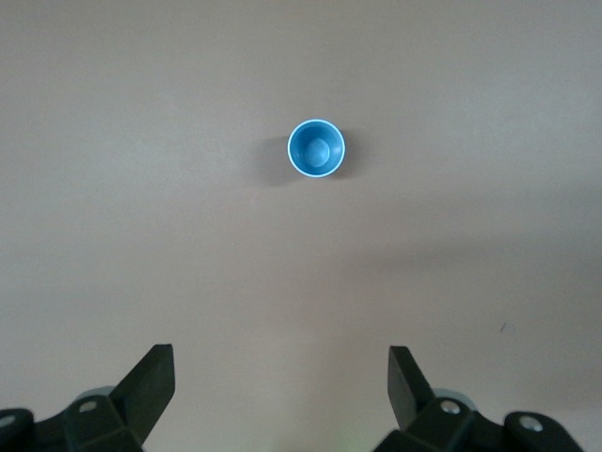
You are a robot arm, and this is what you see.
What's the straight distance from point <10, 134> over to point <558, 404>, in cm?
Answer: 106.8
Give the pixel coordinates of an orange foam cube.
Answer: Not in the image
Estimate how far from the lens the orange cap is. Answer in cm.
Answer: No orange cap in view
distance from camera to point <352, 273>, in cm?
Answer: 63.0
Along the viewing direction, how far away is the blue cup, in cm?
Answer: 58.6
